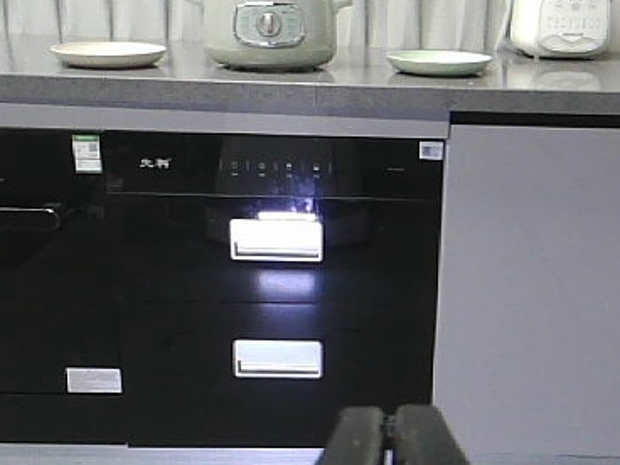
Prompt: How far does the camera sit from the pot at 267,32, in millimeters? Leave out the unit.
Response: 1454

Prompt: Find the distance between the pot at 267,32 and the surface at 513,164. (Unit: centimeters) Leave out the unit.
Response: 47.7

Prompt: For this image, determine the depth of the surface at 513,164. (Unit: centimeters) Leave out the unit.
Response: 141.1

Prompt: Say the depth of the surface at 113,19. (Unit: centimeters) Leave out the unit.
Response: 204.3

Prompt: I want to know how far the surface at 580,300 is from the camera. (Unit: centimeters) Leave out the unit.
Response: 148.1

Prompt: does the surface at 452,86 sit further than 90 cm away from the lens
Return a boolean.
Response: True

